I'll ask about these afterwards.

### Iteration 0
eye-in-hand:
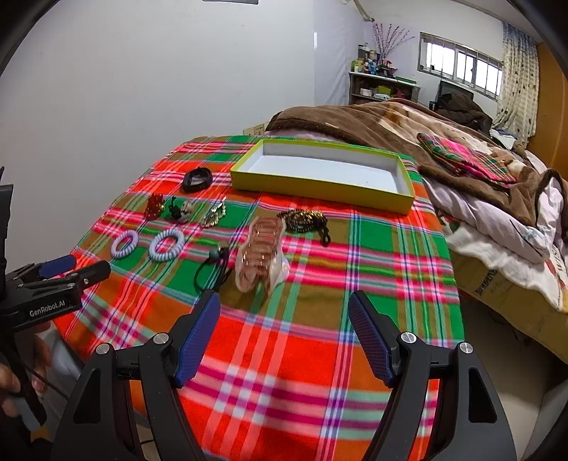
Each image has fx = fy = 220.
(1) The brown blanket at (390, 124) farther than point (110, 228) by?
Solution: 38.9 cm

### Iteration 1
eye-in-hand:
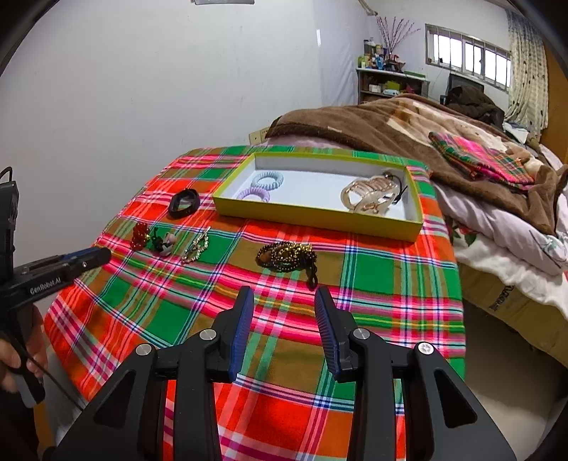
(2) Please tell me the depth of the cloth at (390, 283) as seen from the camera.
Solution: 20.3 cm
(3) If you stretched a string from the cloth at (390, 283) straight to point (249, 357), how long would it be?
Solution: 15.5 cm
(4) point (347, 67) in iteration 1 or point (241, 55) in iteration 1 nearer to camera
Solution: point (241, 55) in iteration 1

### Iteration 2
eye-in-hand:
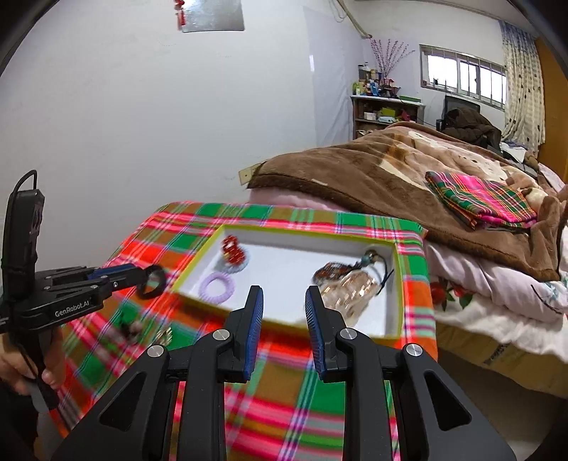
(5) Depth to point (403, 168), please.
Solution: 61.6 cm
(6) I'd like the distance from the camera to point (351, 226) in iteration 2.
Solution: 36.9 cm
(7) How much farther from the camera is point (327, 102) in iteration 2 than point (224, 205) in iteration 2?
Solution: 111.1 cm
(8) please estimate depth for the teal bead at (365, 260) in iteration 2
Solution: 29.1 cm
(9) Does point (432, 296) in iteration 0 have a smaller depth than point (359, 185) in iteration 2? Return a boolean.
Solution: true
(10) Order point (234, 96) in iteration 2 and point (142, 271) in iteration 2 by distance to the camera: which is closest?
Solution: point (142, 271) in iteration 2
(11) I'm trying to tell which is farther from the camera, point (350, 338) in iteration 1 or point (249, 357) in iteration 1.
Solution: point (249, 357) in iteration 1
